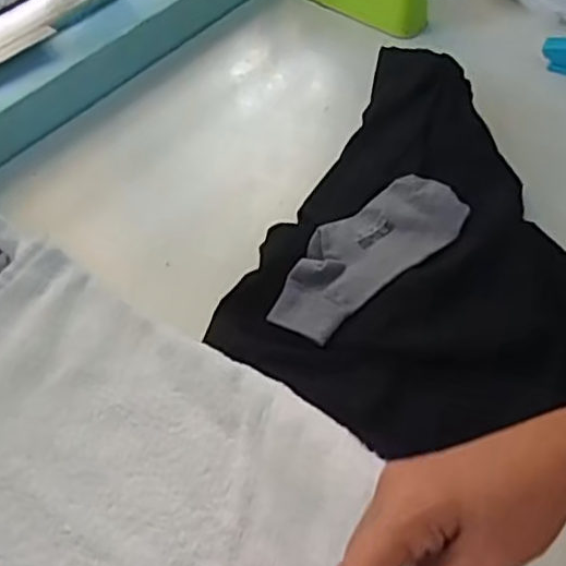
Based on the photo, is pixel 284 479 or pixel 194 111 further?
pixel 194 111

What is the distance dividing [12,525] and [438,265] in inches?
16.71

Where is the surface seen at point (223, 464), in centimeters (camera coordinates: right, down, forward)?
(-4.8, 14.3, 57.8)

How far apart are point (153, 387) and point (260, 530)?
158 mm

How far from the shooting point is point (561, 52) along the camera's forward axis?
34.27 inches

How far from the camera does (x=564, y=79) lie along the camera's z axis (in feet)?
2.888

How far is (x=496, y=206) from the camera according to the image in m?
0.711

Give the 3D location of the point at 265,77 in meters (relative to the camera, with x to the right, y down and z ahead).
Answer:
(-0.023, -0.267, 0.895)

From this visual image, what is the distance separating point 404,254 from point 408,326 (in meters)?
0.081

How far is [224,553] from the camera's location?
0.544 m

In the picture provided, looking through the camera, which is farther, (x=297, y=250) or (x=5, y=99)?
(x=5, y=99)

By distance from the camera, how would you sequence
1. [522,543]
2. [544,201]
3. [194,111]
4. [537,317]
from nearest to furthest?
[522,543]
[537,317]
[544,201]
[194,111]

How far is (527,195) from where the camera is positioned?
747 mm

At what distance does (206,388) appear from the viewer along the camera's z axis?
0.612 meters

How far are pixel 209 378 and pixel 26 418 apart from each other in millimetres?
157

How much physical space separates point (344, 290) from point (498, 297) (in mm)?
146

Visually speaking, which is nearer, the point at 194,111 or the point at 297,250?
the point at 297,250

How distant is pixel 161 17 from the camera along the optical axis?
2.875 feet

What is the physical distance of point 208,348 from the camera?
62.8cm

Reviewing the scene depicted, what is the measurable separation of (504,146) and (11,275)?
0.545m

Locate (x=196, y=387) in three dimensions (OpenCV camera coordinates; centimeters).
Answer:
(-7.4, 8.9, 61.6)

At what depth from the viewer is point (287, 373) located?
0.604 meters

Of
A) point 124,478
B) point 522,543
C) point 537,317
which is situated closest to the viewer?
point 522,543
